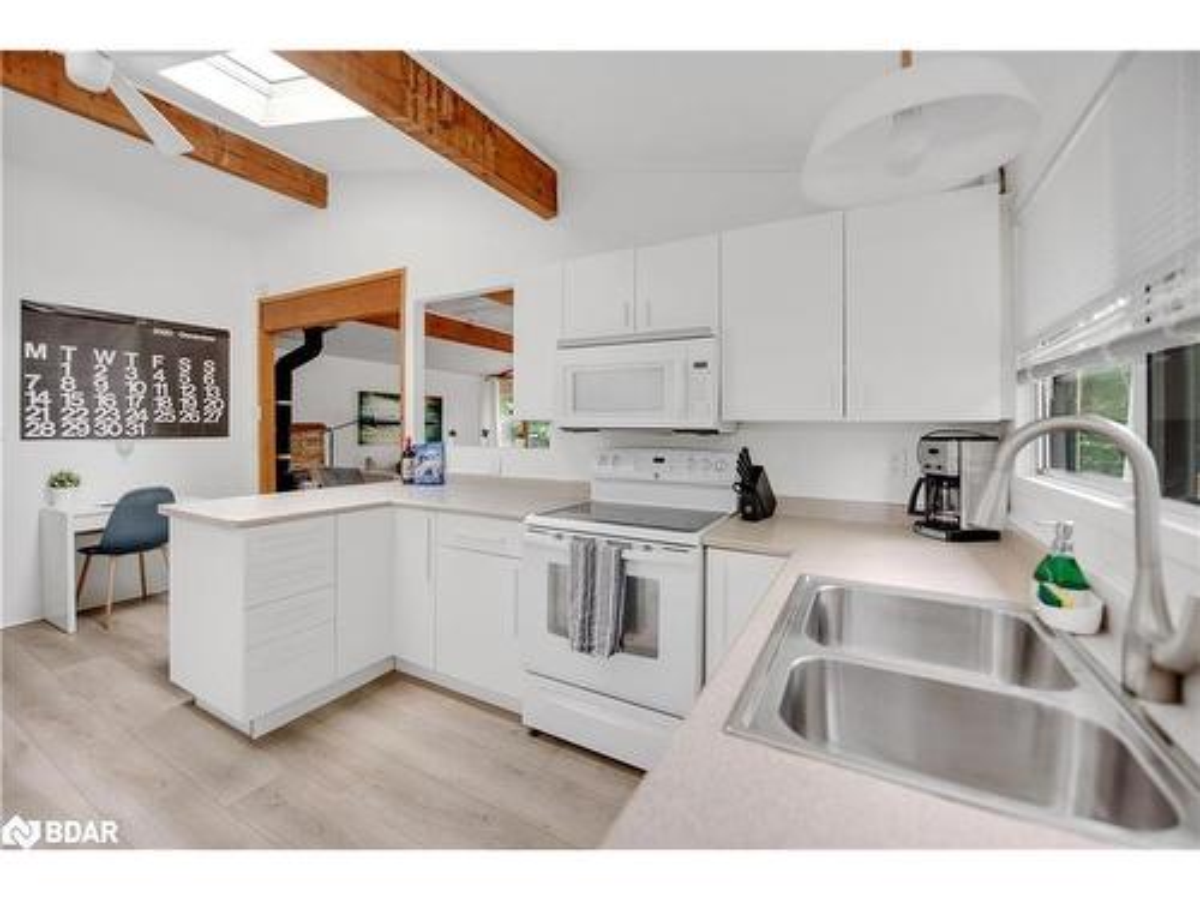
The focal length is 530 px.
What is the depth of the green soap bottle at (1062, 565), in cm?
100.6
